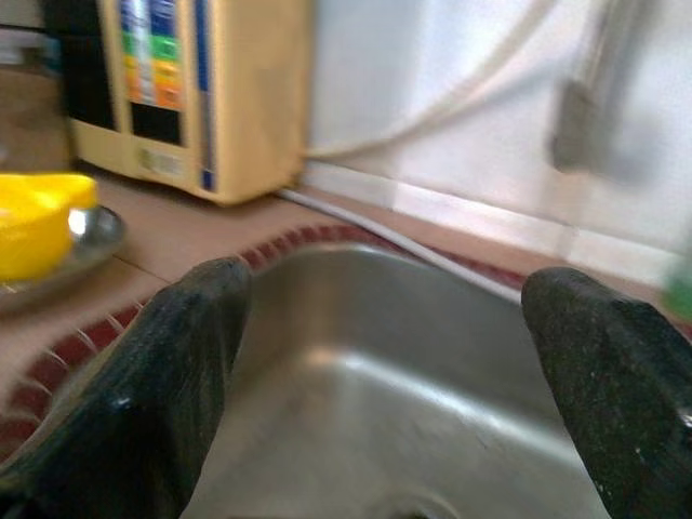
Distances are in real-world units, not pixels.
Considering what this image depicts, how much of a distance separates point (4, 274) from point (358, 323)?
0.290m

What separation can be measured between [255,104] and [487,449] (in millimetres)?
375

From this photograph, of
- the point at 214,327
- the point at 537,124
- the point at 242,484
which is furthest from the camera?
the point at 537,124

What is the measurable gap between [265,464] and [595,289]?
346 millimetres

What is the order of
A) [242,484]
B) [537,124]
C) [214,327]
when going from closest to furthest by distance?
1. [214,327]
2. [242,484]
3. [537,124]

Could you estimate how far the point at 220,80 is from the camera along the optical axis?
0.350 meters

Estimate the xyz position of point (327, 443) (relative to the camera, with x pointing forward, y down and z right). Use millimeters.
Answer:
(385, 170, -15)

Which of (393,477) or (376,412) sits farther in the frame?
(376,412)

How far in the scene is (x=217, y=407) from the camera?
0.264 feet

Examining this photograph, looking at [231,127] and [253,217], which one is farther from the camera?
[253,217]

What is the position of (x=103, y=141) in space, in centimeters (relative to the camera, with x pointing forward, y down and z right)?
(43.2, -11.2, -24.1)

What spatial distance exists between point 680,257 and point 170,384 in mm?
445

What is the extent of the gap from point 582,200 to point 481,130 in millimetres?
113

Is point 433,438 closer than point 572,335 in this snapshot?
No

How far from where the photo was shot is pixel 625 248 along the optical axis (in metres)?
0.390

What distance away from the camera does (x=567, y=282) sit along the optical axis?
87mm

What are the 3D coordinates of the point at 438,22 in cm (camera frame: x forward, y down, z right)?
(40.8, -21.8, 9.0)

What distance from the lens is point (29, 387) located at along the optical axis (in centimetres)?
21.1

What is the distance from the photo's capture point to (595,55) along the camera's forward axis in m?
0.340

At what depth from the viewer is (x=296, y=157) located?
482mm

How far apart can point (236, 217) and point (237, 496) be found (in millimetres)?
240

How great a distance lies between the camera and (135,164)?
42.1 cm

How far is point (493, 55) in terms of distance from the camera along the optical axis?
0.391 metres
